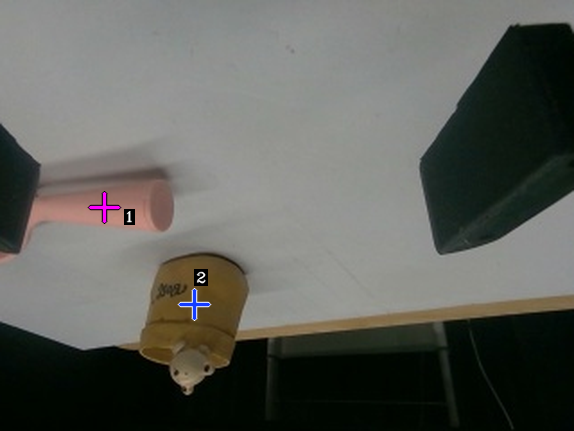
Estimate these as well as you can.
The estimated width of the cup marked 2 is 7.5 centimeters.
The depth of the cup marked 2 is 29.7 centimeters.
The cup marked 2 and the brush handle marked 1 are 11.1 centimeters apart.
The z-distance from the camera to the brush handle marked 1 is 22.3 centimeters.
